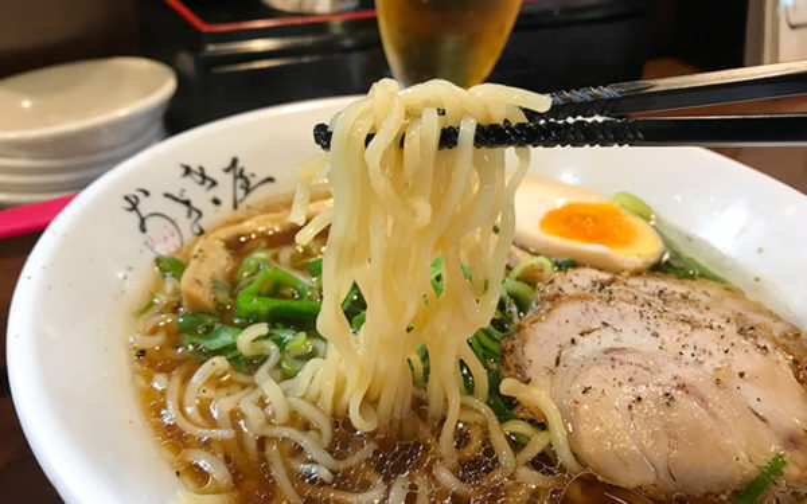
The photo places the soft-boiled egg half at a depth of 0.286 metres.
Between pixel <735, 387> and the egg yolk, the more distant from the lens is the egg yolk.
The extra depth of pixel <194, 194> over pixel <709, 432> is 0.071 metres.
Measured from the camera, pixel <444, 110> is 0.190 metres away.
Measured in 3D, the distance from the egg yolk at <591, 225> to pixel <735, 387> is 0.086 metres.
Measured in 3D, the distance from pixel <709, 432> to the soft-boiled egg half at <583, 227> is 0.095 metres.
